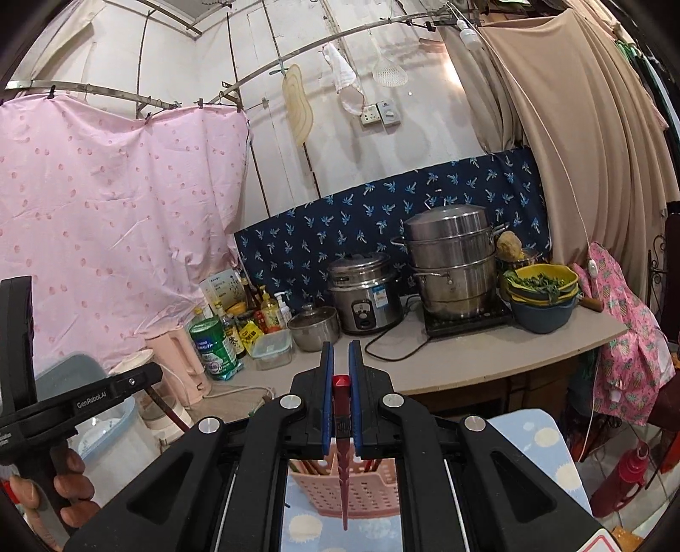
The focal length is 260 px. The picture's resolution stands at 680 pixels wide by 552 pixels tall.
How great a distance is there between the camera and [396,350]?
0.782m

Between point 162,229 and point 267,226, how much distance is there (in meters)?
0.500

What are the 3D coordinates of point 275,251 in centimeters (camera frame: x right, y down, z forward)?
(-32.1, -16.4, 123.7)

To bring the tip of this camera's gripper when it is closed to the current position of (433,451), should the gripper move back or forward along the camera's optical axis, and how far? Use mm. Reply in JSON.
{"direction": "back", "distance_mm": 78}

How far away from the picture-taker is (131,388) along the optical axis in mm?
145

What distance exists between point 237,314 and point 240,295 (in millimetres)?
145

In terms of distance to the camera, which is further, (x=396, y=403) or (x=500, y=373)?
(x=500, y=373)

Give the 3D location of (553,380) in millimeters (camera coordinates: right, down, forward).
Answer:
(685, 309, 605)

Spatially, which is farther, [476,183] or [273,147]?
[273,147]

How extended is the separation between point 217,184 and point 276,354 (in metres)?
0.825

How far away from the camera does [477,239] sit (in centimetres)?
65.9

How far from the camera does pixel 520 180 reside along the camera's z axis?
0.822 meters

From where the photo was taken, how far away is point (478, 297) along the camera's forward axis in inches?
27.95

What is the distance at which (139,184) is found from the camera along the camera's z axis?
720 mm

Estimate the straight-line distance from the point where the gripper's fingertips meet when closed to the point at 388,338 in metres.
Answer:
0.769

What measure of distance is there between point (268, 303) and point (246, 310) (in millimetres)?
133

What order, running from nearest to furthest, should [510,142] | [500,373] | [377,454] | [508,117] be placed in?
1. [377,454]
2. [500,373]
3. [508,117]
4. [510,142]

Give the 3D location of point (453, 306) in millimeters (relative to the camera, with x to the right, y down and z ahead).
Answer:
(332, 64, 734)

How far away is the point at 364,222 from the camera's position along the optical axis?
1.084 m

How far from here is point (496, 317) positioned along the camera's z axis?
0.696 metres

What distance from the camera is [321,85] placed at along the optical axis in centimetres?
103.6

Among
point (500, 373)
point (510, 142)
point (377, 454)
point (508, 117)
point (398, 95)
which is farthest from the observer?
point (398, 95)

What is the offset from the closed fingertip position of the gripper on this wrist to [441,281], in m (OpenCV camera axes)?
(0.283, -0.048, 0.588)

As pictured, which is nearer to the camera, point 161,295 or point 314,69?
point 161,295

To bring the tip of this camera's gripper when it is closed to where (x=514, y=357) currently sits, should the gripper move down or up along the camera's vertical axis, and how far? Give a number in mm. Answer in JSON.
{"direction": "down", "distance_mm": 147}

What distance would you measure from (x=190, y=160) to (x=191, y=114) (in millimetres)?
240

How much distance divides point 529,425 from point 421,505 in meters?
0.534
